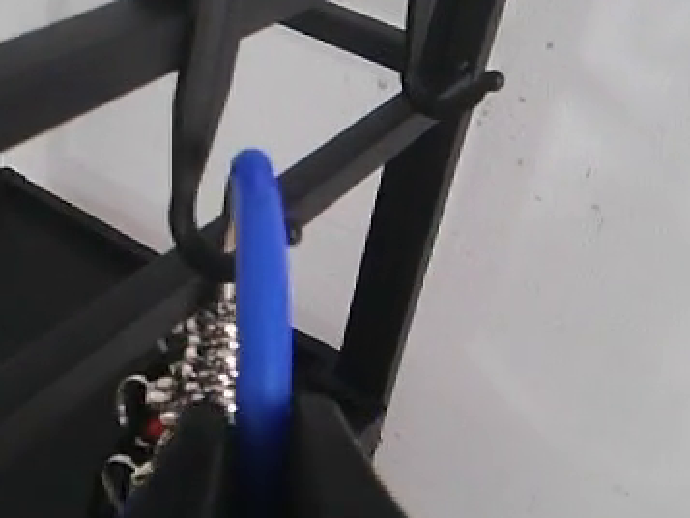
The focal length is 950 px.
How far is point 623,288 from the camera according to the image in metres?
0.363

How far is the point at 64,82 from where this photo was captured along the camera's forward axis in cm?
13.2

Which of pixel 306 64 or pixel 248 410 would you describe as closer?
pixel 248 410

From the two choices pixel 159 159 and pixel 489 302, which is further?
pixel 159 159

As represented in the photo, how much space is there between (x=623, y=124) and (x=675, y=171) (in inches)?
0.91

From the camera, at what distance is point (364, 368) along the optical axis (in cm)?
35.4

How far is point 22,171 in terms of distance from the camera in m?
0.509

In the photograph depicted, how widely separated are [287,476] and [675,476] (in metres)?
0.330

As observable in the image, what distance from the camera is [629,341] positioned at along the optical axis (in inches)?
14.69

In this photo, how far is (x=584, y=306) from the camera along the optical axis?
375 mm

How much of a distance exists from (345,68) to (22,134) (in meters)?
0.264

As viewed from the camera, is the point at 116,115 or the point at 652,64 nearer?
the point at 652,64

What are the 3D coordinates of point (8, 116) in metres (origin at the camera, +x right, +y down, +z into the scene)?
(-0.045, -0.019, 0.125)

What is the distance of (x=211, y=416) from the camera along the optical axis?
0.360 feet

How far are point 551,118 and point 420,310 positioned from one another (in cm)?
10.7

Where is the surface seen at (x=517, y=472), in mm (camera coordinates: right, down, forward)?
(74, 93, 431)

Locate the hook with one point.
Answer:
(198, 167)

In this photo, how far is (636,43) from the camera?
31.9 cm
